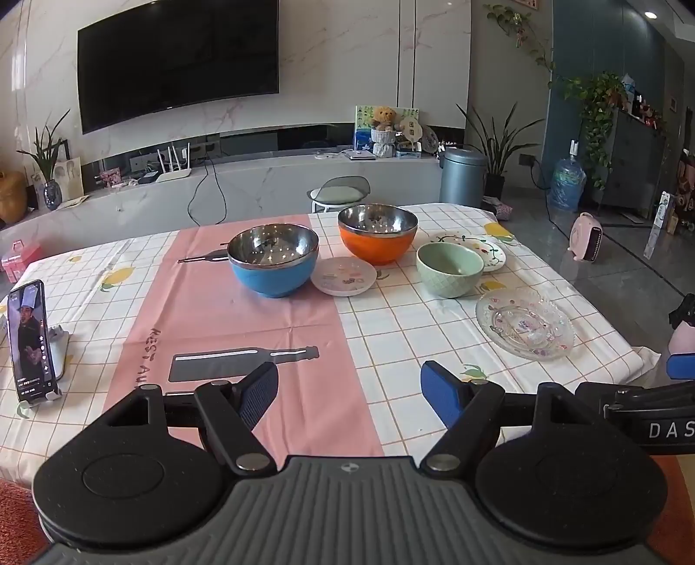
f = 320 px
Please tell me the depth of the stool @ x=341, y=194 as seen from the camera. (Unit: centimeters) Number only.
140.0
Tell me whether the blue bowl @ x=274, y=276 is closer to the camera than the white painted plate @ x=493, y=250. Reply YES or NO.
YES.
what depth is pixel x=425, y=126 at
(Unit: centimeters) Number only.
174.6
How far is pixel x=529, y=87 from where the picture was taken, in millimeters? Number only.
1683
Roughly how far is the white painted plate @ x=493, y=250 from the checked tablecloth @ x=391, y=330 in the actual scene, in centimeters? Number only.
29.0
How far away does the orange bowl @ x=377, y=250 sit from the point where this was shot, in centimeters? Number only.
46.3
